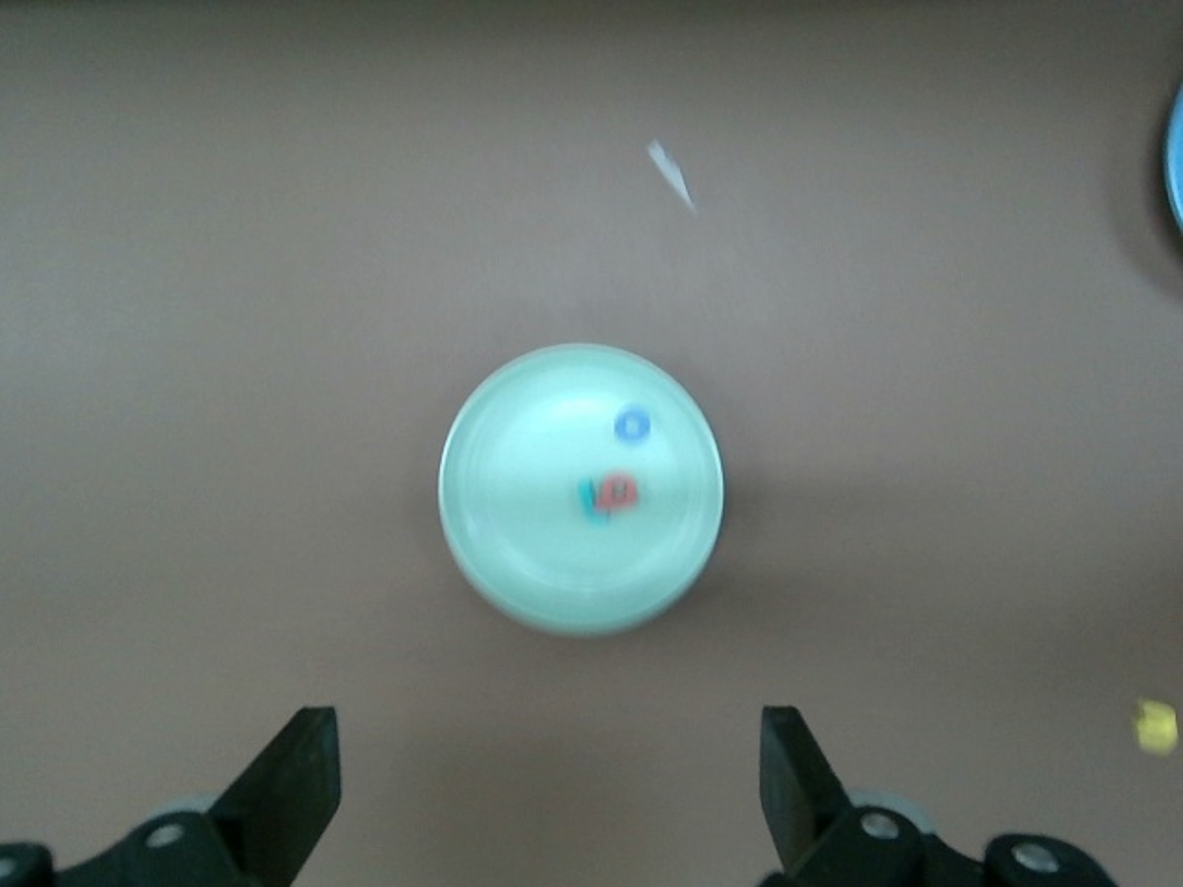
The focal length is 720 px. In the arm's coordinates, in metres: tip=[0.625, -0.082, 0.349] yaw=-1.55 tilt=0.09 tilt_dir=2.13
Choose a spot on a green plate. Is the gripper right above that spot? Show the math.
Green plate: at (509, 555)
Going straight down, the gripper lands at: (622, 471)
Error right in the picture: about -0.082 m
Error up in the picture: about -0.059 m
Picture right, in the arm's axes = (cos(yaw), sin(yaw)) = (cos(-1.55), sin(-1.55)) = (0.021, -1.000)
Picture up, in the arm's axes = (-sin(yaw), cos(yaw)) = (1.000, 0.021)
Move = error right * picture right + error up * picture up = -0.082 * (0.021, -1.000) + (-0.059) * (1.000, 0.021) = (-0.061, 0.081) m
Target = tip + move = (0.625, -0.082) + (-0.061, 0.081) = (0.564, -0.001) m
Distance to move = sqrt((-0.061)^2 + 0.081^2) = 0.101 m
Lined up (within 0.02 m)? 0.101 >= 0.02, so no
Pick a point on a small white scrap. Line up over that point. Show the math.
Small white scrap: at (670, 174)
Going straight down, the gripper lands at: (622, 471)
Error right in the picture: about 0.036 m
Error up in the picture: about 0.205 m
Picture right, in the arm's axes = (cos(yaw), sin(yaw)) = (cos(-1.55), sin(-1.55)) = (0.021, -1.000)
Picture up, in the arm's axes = (-sin(yaw), cos(yaw)) = (1.000, 0.021)
Move = error right * picture right + error up * picture up = 0.036 * (0.021, -1.000) + 0.205 * (1.000, 0.021) = (0.206, -0.032) m
Target = tip + move = (0.625, -0.082) + (0.206, -0.032) = (0.831, -0.114) m
Distance to move = sqrt(0.206^2 + (-0.032)^2) = 0.208 m
Lined up before the move (within 0.02 m)? 0.208 >= 0.02, so no
